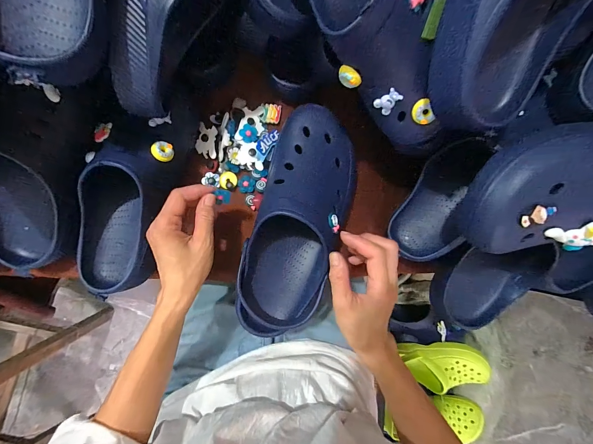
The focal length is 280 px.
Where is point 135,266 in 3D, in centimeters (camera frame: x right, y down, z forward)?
(-19.5, 5.4, 33.9)

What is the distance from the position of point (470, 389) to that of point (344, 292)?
0.870m

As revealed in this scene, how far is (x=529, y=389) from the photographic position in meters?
1.111

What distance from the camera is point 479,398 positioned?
34.18 inches

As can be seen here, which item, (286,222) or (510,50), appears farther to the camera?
(286,222)

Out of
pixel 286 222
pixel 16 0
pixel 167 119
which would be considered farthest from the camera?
pixel 286 222

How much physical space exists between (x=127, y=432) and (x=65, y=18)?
0.393m

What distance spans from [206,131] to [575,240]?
1.393ft

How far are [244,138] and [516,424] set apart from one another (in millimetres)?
1487

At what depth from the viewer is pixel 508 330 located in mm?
1160

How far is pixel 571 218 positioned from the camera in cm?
24.7

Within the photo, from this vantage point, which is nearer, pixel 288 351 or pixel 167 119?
pixel 167 119

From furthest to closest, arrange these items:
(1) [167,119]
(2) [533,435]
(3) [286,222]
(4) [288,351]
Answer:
(2) [533,435] → (4) [288,351] → (3) [286,222] → (1) [167,119]

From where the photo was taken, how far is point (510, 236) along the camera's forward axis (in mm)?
265

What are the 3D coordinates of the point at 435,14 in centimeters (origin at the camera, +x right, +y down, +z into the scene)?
(11.5, -17.2, 23.2)

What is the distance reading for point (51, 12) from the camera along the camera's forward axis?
8.84 inches

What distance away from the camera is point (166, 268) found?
294 millimetres

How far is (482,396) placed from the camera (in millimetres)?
870

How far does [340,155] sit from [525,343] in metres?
1.270

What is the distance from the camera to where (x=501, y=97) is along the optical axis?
0.253m

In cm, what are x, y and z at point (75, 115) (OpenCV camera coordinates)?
(-25.0, -12.0, 31.8)

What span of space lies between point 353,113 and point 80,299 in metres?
1.133

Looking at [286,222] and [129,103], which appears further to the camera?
[286,222]
